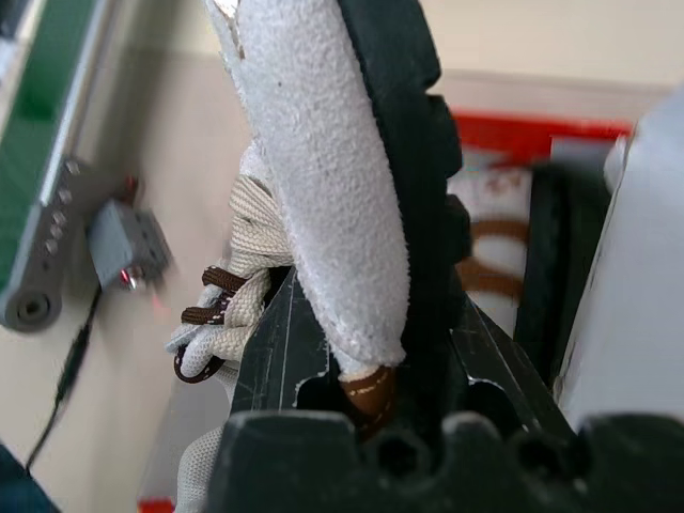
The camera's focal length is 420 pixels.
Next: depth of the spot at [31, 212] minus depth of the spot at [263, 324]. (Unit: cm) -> 21.5 cm
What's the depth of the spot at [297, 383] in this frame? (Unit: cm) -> 6.1 cm
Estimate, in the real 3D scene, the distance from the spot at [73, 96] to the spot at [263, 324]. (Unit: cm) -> 32.6 cm
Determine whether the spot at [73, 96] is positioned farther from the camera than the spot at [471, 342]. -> yes
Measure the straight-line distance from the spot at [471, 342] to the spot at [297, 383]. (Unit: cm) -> 3.0 cm
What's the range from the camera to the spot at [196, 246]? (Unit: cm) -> 31.9 cm
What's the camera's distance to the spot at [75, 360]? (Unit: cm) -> 33.8 cm
